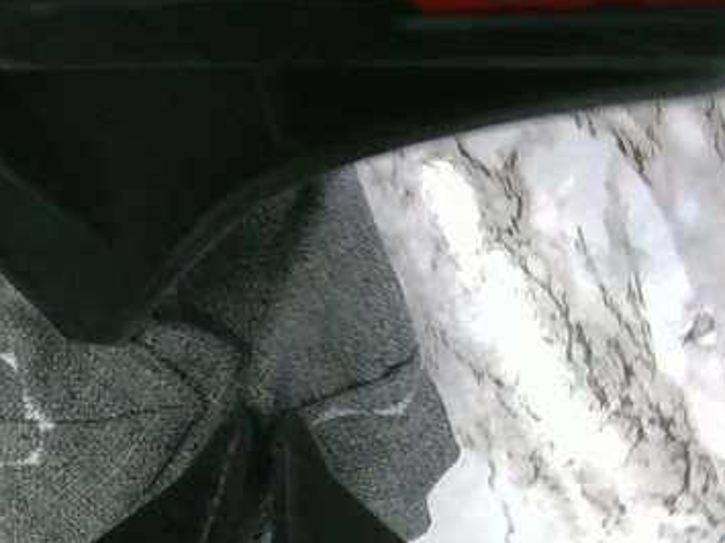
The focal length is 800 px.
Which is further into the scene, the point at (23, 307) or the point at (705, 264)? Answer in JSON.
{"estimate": "point at (705, 264)"}

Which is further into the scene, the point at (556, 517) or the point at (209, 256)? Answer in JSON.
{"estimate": "point at (556, 517)"}

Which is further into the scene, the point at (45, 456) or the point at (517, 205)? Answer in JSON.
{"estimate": "point at (517, 205)"}

